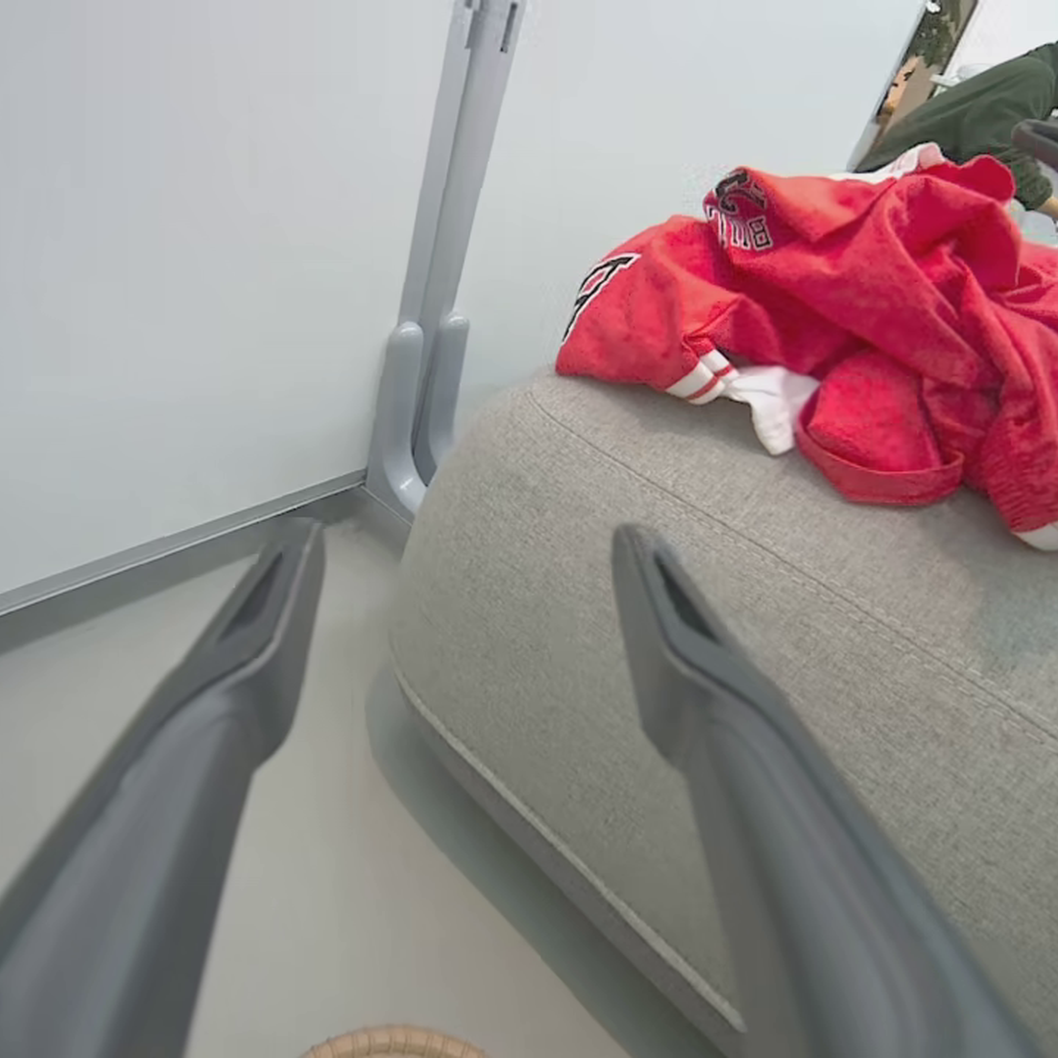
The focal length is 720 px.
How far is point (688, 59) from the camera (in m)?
0.757
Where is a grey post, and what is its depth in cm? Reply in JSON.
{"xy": [423, 366], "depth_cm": 72.3}
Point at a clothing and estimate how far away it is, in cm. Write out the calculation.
Position in the image: (872, 338)
Edge pixels: (847, 499), (926, 163)
Apparent span = √((926 − 847)² + (499 − 163)²) = 345 px
Actual span ≈ 15.6 cm
Distance from the camera = focal length × actual span ÷ apparent span = 720 × 15.6 ÷ 345 = 32.6 cm
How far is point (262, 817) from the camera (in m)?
0.500
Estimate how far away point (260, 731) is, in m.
0.077
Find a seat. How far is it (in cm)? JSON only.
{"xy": [902, 707], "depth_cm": 27.9}
